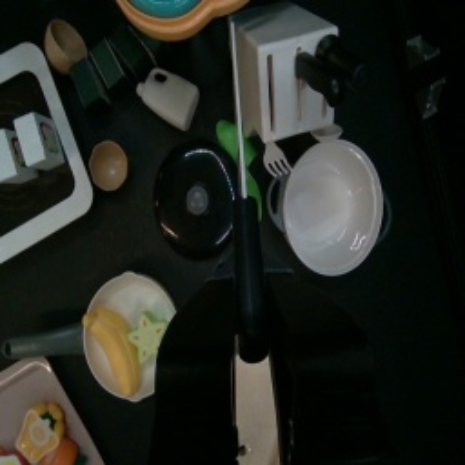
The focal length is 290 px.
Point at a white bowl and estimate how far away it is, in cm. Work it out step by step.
Location: (333, 195)
Edges: (284, 207), (382, 207)
Span in pixels = 382 - 284 = 98 px
Real span ≈ 11.2 cm
Distance = focal length * real span / span in pixels = 290 * 11.2 / 98 = 33.1 cm
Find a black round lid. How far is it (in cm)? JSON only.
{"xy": [197, 182], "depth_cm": 34.9}
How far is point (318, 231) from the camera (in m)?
0.37
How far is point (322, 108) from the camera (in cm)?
27.1
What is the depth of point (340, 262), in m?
0.34
